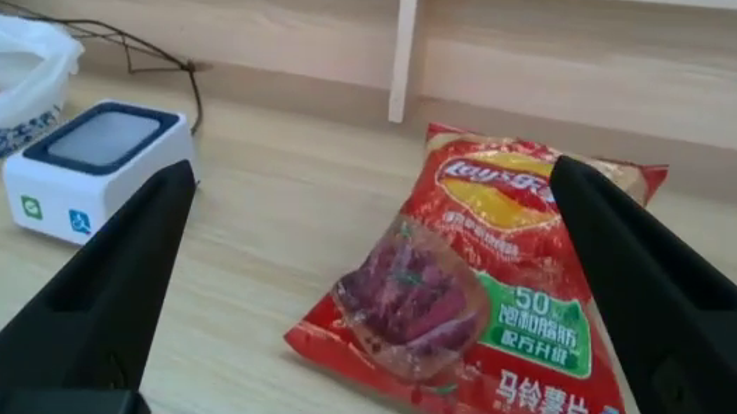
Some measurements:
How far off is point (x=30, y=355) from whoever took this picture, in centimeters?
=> 6.4 cm
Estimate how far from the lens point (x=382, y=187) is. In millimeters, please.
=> 432 mm
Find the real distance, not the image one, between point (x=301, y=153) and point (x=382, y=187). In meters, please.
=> 0.101 m
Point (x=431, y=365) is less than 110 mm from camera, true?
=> no
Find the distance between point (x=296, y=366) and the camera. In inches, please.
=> 10.6 in
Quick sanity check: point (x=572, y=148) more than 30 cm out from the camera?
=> yes
